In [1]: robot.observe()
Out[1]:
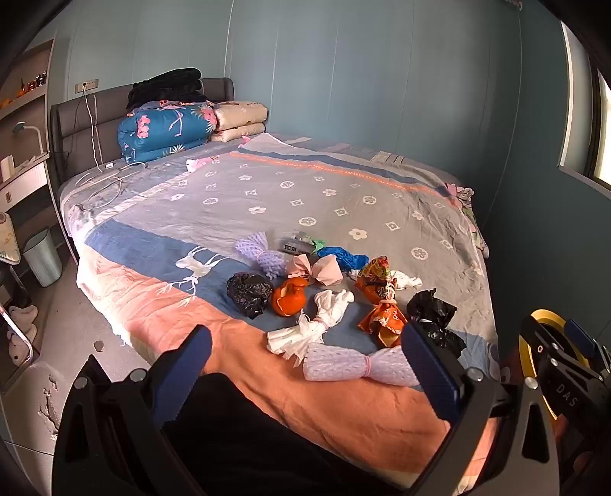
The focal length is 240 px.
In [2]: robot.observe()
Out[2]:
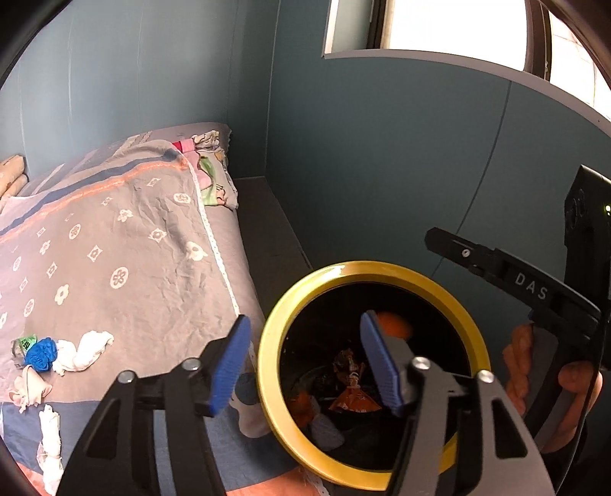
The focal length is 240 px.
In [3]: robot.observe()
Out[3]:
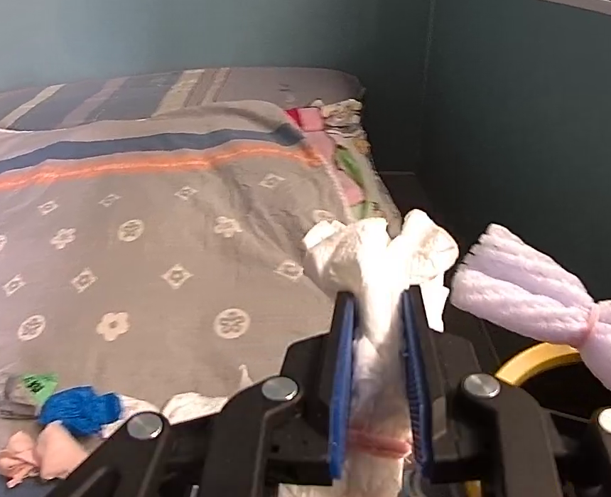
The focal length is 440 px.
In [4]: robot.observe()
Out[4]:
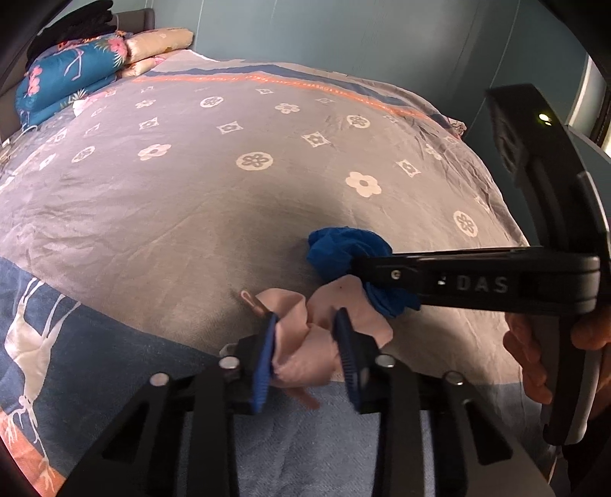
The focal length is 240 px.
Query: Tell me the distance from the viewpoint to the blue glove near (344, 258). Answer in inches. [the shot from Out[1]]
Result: 16.9 inches.
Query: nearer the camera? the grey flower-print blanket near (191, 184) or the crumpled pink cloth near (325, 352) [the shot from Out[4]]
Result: The crumpled pink cloth.
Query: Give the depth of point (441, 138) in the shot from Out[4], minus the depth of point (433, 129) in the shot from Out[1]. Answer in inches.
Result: -36.1 inches.
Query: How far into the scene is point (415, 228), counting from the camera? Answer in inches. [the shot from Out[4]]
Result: 9.3 inches.
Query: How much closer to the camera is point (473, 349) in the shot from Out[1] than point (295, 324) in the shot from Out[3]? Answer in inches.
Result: 8.9 inches.
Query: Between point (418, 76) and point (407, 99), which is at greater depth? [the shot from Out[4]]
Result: Point (418, 76).
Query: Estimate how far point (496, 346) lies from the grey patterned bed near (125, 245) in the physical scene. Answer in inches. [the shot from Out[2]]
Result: 27.6 inches.
